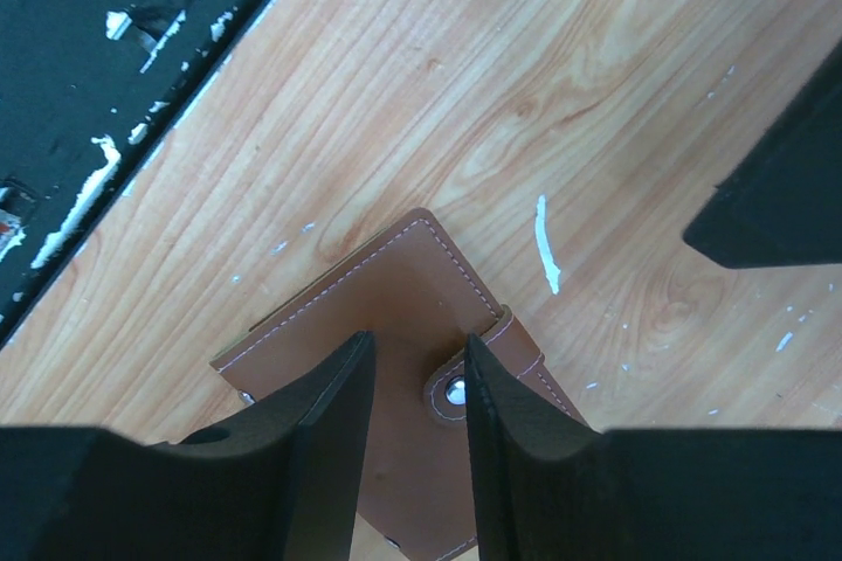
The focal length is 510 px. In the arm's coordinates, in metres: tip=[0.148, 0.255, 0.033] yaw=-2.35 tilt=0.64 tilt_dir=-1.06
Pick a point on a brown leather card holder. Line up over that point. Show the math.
Brown leather card holder: pixel (404, 291)
Where the gripper would land: (412, 337)
Error right in the image ~ -0.002 m
Error up in the image ~ 0.015 m
Image right, in the arm's axes = (cos(yaw), sin(yaw)) = (cos(-2.35), sin(-2.35)) = (-0.703, -0.711)
Image up, in the arm's axes = (-sin(yaw), cos(yaw)) = (0.711, -0.703)
Move = error right * image right + error up * image up = -0.002 * (-0.703, -0.711) + 0.015 * (0.711, -0.703) = (0.012, -0.009) m
Goal = tip + move = (0.148, 0.255) + (0.012, -0.009) = (0.160, 0.246) m
Length of the move = sqrt(0.012**2 + (-0.009)**2) = 0.015 m
Lined up before moving (within 0.02 m)? 0.015 < 0.02, so yes
